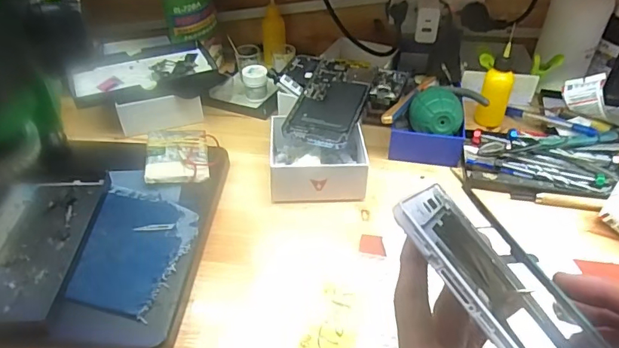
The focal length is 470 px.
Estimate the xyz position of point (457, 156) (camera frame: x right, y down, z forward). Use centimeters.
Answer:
(17.0, -1.9, 53.5)

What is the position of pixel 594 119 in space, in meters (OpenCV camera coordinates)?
(0.351, -0.067, 0.576)

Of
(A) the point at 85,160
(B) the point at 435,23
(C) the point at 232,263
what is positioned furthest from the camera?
(B) the point at 435,23

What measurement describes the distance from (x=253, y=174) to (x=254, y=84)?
0.15 m

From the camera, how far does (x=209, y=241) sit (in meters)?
0.45

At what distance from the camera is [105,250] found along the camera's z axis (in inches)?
16.06

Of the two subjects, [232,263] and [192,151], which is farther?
[192,151]

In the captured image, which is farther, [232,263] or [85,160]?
[85,160]

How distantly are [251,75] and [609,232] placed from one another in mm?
447

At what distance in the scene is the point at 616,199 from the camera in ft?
1.56

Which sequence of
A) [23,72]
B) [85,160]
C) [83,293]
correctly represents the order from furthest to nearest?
[85,160] → [83,293] → [23,72]

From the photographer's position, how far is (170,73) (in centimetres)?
58.8

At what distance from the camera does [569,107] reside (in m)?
0.58

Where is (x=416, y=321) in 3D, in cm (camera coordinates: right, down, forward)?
(5.4, 7.5, 23.8)

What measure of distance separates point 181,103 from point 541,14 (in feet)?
1.60

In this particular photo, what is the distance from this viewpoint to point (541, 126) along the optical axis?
589 millimetres

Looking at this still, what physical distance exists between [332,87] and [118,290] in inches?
12.88

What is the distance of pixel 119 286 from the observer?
378 millimetres

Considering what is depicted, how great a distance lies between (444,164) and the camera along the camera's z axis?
542 millimetres

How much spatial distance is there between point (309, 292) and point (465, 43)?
0.43 metres

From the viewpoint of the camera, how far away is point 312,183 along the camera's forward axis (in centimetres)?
48.0

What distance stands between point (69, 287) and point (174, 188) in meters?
0.14

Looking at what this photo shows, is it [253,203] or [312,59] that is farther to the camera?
[312,59]
